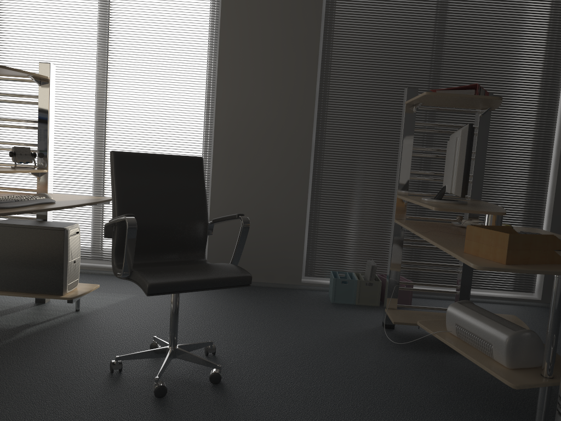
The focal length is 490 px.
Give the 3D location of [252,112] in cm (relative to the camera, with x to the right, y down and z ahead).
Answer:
(-23, -79, 392)

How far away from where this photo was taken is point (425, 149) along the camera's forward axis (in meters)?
3.11

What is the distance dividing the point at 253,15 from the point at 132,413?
9.98 feet

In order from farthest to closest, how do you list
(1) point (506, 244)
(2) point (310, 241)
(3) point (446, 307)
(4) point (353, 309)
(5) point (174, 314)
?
(2) point (310, 241) > (3) point (446, 307) > (4) point (353, 309) > (5) point (174, 314) > (1) point (506, 244)

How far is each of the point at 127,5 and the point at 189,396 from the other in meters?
3.15

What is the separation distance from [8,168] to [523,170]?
3811 mm

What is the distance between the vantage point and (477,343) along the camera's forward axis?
2135 millimetres

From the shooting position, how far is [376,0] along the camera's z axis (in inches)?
153

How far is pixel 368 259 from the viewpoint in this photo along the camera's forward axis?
4.10 metres

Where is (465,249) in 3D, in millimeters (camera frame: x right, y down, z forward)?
(766, 160, 2013)

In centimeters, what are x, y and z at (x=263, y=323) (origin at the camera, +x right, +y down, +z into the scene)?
(-11, 73, 314)

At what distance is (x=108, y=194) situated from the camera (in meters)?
4.07

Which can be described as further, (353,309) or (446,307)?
(446,307)

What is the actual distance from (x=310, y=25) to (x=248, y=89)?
2.29 feet

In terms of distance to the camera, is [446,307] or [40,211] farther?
[446,307]

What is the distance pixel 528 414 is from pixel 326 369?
0.94 m

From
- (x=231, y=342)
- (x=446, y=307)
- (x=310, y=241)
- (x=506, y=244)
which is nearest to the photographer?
(x=506, y=244)

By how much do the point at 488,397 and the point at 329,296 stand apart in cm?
168

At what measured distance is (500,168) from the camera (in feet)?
13.1

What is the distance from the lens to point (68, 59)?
409 cm

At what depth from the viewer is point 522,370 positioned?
77.6 inches

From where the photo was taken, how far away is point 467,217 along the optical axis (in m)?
3.13
